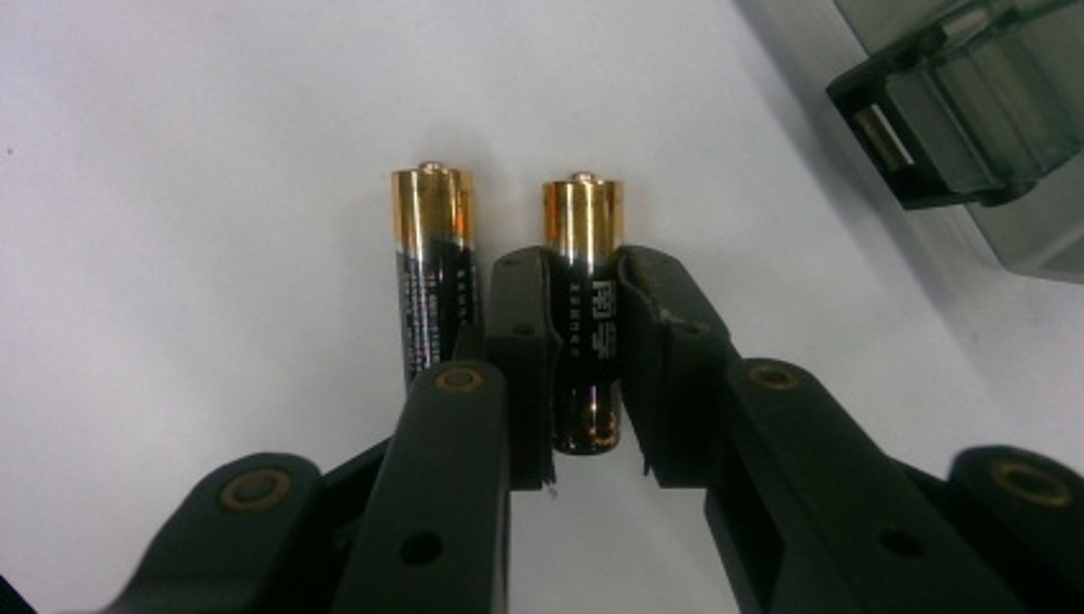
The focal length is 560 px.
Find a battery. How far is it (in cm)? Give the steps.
Pixel: (430, 188)
Endpoints: (400, 274), (474, 269)
Apparent size = √((474 - 400)² + (274 - 269)²) = 74 px
Real size ≈ 1.3 cm
Distance from the camera = focal length · real size / apparent size = 560 · 1.3 / 74 = 9.8 cm
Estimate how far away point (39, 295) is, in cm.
11.1
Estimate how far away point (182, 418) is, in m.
0.115
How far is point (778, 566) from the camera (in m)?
0.061
